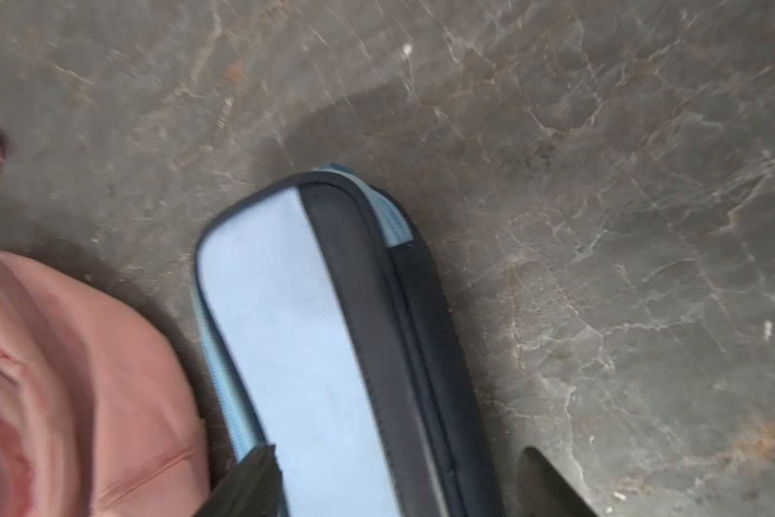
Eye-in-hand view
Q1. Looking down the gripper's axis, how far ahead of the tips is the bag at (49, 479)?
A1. 5.7cm in the pointing direction.

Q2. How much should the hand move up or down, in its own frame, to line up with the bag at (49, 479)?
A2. Move the gripper 9.1cm down.

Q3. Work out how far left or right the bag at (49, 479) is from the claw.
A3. Close to 17.3cm to the left.

